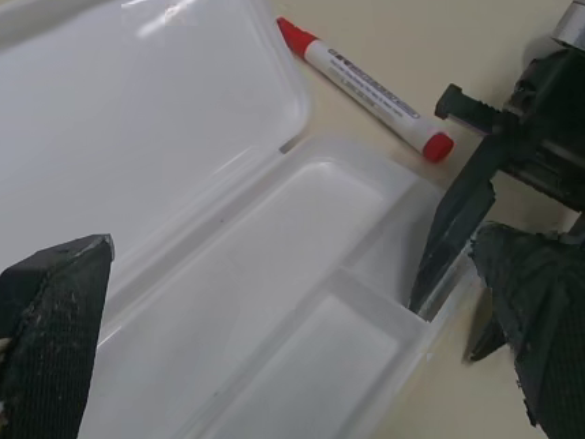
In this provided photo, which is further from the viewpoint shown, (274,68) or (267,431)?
(274,68)

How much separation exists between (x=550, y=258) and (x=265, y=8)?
179 millimetres

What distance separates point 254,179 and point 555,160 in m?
0.110

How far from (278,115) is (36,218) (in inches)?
4.44

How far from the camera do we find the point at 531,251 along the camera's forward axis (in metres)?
0.089

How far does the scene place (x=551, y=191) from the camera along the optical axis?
0.663 ft

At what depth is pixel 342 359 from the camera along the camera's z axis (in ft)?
0.615

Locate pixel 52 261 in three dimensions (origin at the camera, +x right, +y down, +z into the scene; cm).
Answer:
(-3.7, 0.6, 8.0)

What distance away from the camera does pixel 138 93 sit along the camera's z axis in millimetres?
189

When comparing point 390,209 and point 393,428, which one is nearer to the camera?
point 393,428

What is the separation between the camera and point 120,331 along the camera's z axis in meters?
0.176

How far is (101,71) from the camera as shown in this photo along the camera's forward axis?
181 mm

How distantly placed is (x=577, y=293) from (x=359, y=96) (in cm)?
22.2

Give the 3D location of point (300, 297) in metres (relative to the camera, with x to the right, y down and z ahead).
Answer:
(0.003, 0.029, 0.198)

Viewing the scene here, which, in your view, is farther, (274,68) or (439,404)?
(274,68)

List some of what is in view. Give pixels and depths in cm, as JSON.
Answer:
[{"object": "shallow tray", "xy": [266, 338], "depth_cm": 18.5}]

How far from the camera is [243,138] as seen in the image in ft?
0.724

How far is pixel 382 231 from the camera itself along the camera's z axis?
0.739ft
